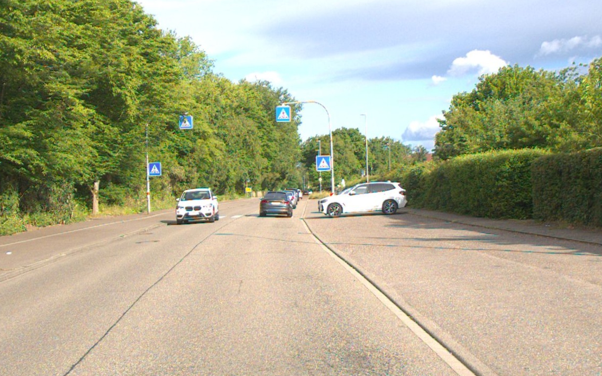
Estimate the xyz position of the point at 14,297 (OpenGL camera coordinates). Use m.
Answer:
(-4.28, -1.57, -12.59)

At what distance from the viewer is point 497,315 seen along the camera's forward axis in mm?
9545

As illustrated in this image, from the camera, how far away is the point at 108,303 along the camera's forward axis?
11.3 metres

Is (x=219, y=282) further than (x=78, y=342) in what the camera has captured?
Yes

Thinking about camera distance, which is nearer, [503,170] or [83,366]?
[83,366]

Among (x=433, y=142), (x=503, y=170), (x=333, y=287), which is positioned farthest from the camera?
(x=433, y=142)

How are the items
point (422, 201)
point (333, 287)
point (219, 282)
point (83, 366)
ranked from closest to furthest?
1. point (83, 366)
2. point (333, 287)
3. point (219, 282)
4. point (422, 201)

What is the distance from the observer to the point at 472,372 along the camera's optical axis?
7.01 metres

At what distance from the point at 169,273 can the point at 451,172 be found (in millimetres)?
25585

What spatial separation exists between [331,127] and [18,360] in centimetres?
4044

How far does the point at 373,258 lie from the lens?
17.0 meters

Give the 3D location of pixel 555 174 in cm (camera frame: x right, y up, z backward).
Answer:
(773, 38, -2634)

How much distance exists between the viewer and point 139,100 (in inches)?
1954

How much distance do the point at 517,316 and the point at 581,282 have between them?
3.10 metres

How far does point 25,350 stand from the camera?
804 cm

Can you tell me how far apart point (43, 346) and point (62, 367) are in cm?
119

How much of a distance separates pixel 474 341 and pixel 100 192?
47.1 metres

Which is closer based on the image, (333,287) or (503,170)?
(333,287)

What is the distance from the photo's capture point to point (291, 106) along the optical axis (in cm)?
4739

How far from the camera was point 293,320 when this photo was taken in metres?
9.47

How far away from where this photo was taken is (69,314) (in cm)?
1029

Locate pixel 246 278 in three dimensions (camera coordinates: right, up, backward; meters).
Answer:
(-0.90, -1.42, -13.97)

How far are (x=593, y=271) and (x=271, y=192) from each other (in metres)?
35.5
